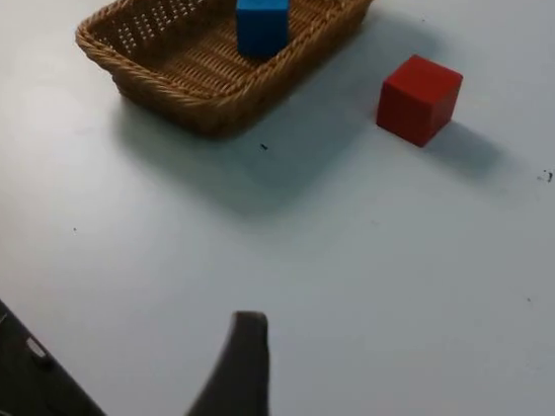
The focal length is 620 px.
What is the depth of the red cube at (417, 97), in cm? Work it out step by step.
True size ≈ 6.8 cm
Edge pixels: (401, 136), (433, 63)
Size in the image = √((433 - 401)² + (136 - 63)²) = 80 px
Depth = focal length · true size / size in the image = 620 · 6.8 / 80 = 52.7 cm
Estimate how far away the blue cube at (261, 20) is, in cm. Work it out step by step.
True size ≈ 5.0 cm
Edge pixels: (236, 20), (288, 20)
Size in the image = 288 - 236 = 52 px
Depth = focal length · true size / size in the image = 620 · 5.0 / 52 = 59.6 cm
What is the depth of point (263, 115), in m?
0.585
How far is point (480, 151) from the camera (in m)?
0.538
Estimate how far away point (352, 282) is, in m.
0.458
